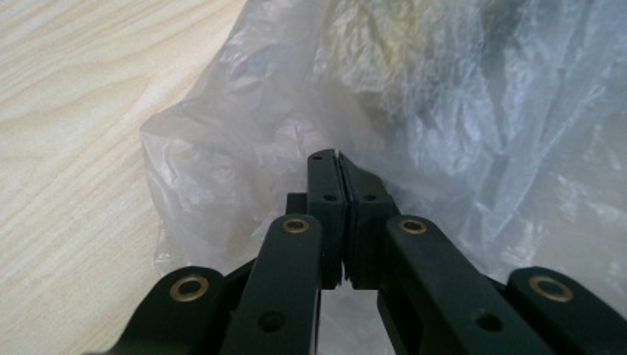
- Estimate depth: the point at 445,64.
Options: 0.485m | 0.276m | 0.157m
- 0.157m
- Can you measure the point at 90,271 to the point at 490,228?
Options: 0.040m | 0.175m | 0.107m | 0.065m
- 0.175m
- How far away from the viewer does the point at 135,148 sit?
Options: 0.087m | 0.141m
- 0.141m
